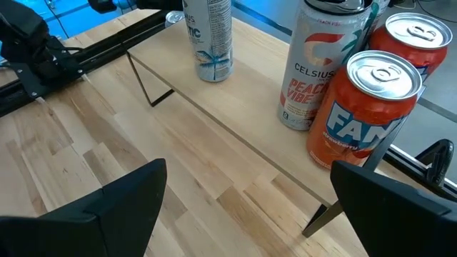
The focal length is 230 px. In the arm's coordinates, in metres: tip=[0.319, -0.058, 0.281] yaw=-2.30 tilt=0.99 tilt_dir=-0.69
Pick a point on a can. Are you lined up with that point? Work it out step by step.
Can: at (370, 99)
Where the gripper would land, going straight down: (253, 255)
Gap right in the picture ≈ 0.088 m
Gap up in the picture ≈ 0.068 m
Picture right, in the arm's axes = (cos(yaw), sin(yaw)) = (cos(-2.30), sin(-2.30)) = (-0.666, -0.746)
Picture up, in the arm's axes = (-sin(yaw), cos(yaw)) = (0.746, -0.666)
Move = gap right × picture right + gap up × picture up = 0.088 × (-0.666, -0.746) + 0.068 × (0.746, -0.666) = (-0.008, -0.111) m
Goal = tip + move = (0.319, -0.058) + (-0.008, -0.111) = (0.311, -0.169) m
Distance to move = √((-0.008)² + (-0.111)²) = 0.111 m
Lined up (within 0.02 m)? 0.111 ≥ 0.02, so no
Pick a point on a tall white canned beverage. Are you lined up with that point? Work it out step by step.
Tall white canned beverage: at (208, 13)
Where the gripper would land, going straight down: (253, 255)
Gap right in the picture ≈ -0.041 m
Gap up in the picture ≈ 0.210 m
Picture right, in the arm's axes = (cos(yaw), sin(yaw)) = (cos(-2.30), sin(-2.30)) = (-0.666, -0.746)
Picture up, in the arm's axes = (-sin(yaw), cos(yaw)) = (0.746, -0.666)
Move = gap right × picture right + gap up × picture up = -0.041 × (-0.666, -0.746) + 0.210 × (0.746, -0.666) = (0.184, -0.109) m
Goal = tip + move = (0.319, -0.058) + (0.184, -0.109) = (0.503, -0.167) m
Distance to move = √(0.184² + (-0.109)²) = 0.214 m
Lined up (within 0.02 m)? 0.214 ≥ 0.02, so no
